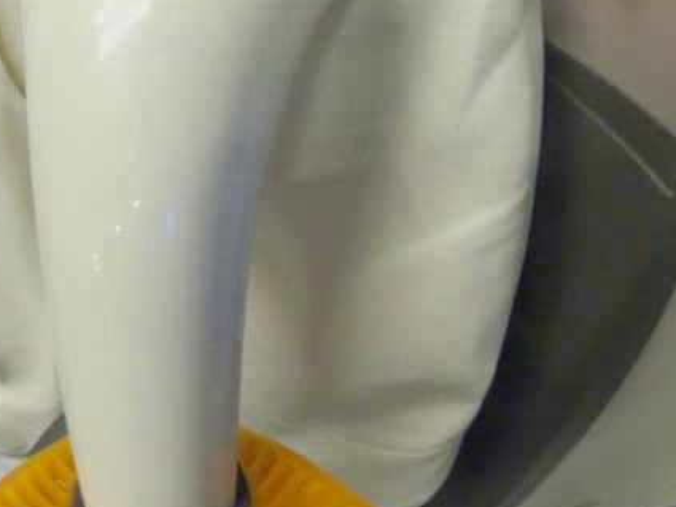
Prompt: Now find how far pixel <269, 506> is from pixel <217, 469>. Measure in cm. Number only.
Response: 1.8

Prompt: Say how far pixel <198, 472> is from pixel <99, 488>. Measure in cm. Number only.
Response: 2.0

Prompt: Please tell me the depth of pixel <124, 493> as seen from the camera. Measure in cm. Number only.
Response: 8.4

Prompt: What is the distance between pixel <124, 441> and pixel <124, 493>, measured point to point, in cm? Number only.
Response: 1.5

